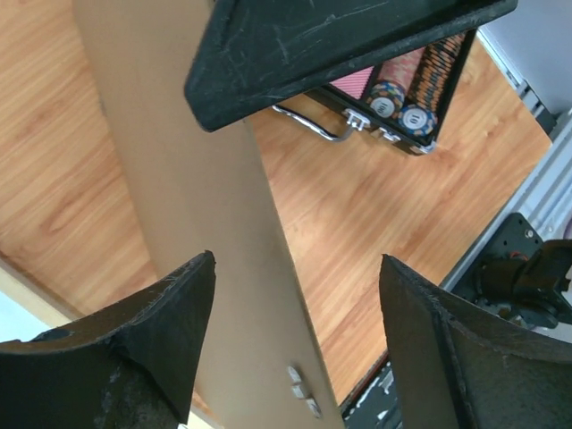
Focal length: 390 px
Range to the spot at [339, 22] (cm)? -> 8.9
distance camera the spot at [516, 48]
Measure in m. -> 0.577
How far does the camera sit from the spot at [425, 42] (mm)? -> 90
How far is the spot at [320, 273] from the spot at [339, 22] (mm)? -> 376
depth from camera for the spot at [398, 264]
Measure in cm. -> 12.8
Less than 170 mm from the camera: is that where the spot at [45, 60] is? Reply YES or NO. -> NO
